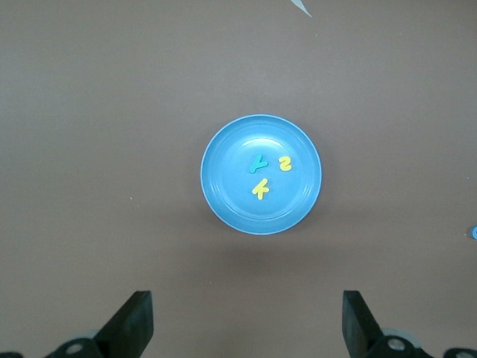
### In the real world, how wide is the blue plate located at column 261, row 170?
0.195 m

